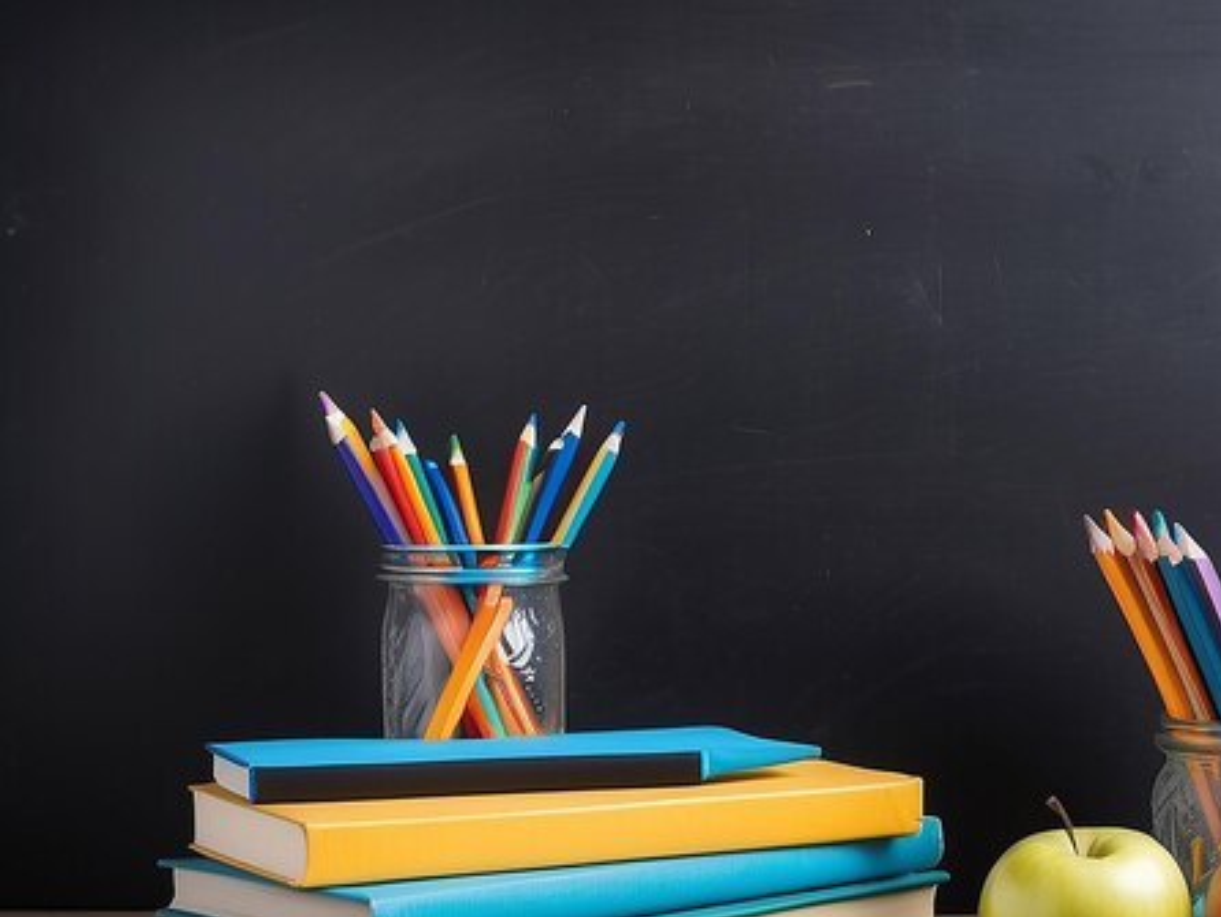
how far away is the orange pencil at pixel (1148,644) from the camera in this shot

Around 124 centimeters

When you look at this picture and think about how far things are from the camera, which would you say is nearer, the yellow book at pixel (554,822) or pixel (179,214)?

The yellow book at pixel (554,822)

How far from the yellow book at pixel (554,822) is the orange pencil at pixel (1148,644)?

Around 24 centimeters

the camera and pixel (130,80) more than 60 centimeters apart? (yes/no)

Yes

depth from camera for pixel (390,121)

Around 135 centimeters

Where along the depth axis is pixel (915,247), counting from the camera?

Around 136 centimeters

